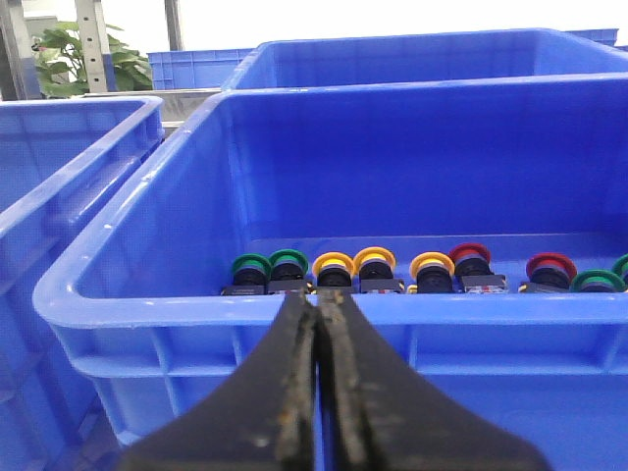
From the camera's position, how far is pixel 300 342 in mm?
87

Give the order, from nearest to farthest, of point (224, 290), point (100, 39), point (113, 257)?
point (113, 257)
point (224, 290)
point (100, 39)

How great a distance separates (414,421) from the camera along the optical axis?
0.203ft

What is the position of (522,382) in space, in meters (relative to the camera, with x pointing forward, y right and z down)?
(0.192, 0.082, 0.065)

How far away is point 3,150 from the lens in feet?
1.499

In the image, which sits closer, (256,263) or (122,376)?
(122,376)

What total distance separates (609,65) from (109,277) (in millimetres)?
530

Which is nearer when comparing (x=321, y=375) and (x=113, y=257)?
(x=321, y=375)

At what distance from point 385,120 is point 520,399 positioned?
0.950ft

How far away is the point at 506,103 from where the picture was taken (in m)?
0.428

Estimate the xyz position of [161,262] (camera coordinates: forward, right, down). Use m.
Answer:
(0.281, -0.089, 0.027)

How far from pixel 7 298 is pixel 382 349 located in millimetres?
227

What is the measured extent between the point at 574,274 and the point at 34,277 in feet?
1.263

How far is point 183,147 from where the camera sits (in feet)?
1.070

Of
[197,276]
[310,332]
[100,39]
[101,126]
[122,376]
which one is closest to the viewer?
[310,332]

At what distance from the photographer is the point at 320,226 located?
1.624 feet

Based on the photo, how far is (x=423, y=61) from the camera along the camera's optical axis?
2.312 feet

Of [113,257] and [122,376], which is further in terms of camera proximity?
[113,257]

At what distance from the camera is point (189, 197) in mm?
336

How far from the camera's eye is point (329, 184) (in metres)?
0.472

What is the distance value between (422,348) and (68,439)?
23.2cm

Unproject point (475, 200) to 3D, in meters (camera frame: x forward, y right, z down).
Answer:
(0.475, 0.157, -0.015)

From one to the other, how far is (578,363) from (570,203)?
1.092 feet
